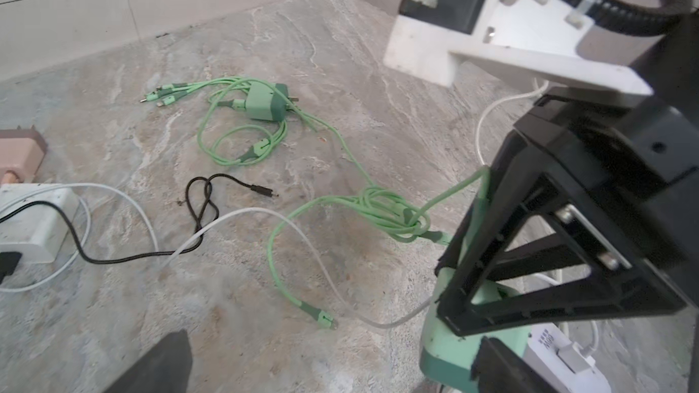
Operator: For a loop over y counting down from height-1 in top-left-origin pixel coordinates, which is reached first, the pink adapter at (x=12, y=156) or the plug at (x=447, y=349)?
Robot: The plug
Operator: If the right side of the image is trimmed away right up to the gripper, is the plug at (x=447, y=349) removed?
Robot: Yes
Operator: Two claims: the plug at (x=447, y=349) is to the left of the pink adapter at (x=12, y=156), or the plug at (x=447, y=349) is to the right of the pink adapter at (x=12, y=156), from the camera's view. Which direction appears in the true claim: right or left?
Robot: Right
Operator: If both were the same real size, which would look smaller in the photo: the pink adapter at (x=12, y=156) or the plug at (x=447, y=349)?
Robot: The pink adapter
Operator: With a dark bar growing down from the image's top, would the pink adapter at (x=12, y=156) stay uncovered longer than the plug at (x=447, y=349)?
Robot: No
